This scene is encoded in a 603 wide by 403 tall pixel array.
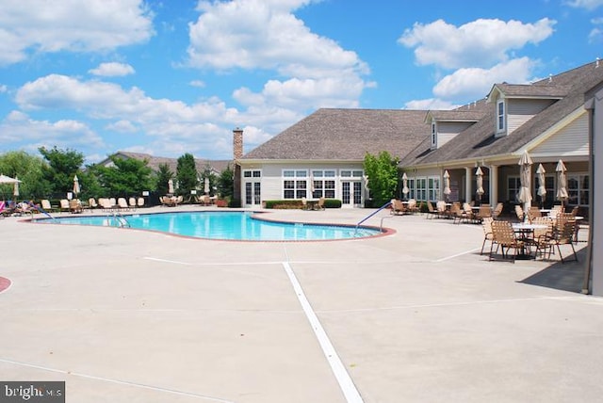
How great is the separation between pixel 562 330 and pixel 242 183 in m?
33.7

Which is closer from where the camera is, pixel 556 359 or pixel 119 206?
pixel 556 359

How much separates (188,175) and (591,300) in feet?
129

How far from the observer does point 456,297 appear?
26.1 ft

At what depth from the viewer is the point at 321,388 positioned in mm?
4410

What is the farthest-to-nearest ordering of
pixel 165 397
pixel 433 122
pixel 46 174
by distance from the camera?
pixel 46 174
pixel 433 122
pixel 165 397

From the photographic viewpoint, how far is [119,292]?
8383 millimetres

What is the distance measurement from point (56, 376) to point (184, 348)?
1.29m

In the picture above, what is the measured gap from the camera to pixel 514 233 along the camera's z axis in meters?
12.5

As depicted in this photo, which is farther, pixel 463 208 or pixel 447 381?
pixel 463 208

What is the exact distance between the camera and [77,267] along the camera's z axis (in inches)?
428

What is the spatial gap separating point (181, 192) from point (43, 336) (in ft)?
129

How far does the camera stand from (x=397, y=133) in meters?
41.5

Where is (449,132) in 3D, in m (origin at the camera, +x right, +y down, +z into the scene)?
(9.63, -4.49, 32.91)

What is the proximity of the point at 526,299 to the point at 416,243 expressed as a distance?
7321mm

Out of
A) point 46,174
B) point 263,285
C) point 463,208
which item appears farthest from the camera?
point 46,174

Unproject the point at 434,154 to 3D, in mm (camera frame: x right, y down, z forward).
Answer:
(8407, -2941, 31969)

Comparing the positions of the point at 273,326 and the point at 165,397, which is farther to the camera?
the point at 273,326

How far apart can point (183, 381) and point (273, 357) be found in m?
1.02

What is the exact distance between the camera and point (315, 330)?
6172mm

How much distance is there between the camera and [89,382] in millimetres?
4461

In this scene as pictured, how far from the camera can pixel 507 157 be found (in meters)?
22.2

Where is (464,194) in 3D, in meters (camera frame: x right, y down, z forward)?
(9.94, -0.43, 31.02)
